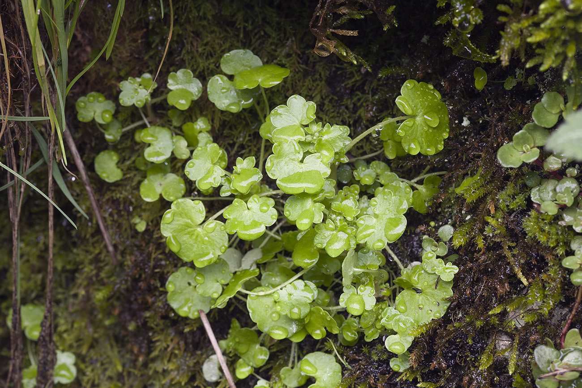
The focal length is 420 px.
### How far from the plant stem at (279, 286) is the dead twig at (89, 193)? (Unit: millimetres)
77

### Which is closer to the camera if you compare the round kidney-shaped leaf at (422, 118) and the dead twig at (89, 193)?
round kidney-shaped leaf

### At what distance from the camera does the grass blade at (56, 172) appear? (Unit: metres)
0.127

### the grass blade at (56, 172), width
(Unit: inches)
0.1

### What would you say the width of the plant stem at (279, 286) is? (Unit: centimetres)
0.1

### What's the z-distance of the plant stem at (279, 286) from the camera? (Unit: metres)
0.114

